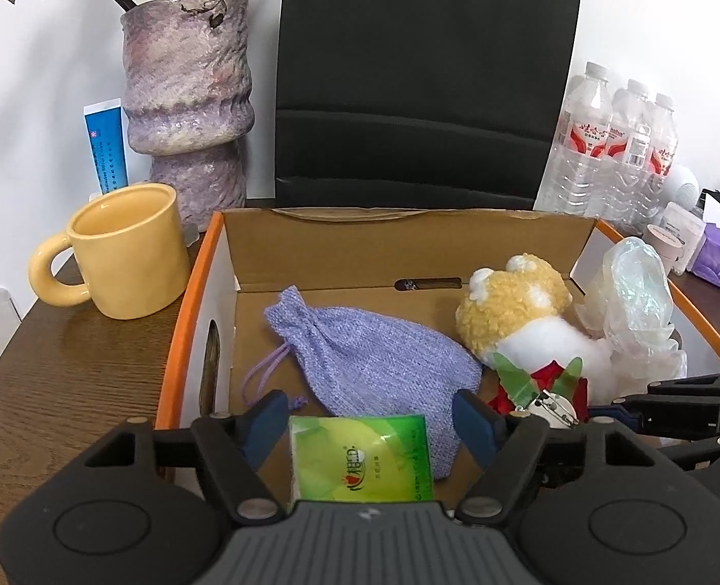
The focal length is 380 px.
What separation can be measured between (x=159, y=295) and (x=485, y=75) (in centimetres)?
32.2

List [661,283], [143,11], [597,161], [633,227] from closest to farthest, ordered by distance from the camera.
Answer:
1. [661,283]
2. [143,11]
3. [597,161]
4. [633,227]

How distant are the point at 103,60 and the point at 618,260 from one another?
22.16 inches

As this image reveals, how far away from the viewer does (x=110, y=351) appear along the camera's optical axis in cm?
23.8

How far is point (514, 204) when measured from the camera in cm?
35.1

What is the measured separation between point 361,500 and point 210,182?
319mm

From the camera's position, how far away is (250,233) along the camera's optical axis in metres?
0.263

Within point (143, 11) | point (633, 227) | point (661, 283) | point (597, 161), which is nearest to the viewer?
point (661, 283)

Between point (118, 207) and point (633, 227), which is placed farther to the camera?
point (633, 227)

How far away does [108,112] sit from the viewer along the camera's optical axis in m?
0.297

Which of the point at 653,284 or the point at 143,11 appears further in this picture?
the point at 143,11

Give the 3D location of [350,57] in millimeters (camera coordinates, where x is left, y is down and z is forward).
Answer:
(9, -192, 270)

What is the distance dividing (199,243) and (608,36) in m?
0.567

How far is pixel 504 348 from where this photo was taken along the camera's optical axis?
0.713 feet

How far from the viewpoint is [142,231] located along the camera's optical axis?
0.771 ft

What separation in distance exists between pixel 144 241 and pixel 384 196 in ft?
0.696

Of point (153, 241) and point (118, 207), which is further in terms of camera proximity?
point (118, 207)

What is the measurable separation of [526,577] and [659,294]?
215mm

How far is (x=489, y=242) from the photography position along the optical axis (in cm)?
30.0

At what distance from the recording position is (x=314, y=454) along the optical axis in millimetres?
163

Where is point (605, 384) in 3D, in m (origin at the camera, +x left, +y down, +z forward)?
(-0.141, 0.052, 0.183)

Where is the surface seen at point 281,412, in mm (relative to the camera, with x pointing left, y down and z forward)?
(29, 43, 132)

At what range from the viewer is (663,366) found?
16.1cm
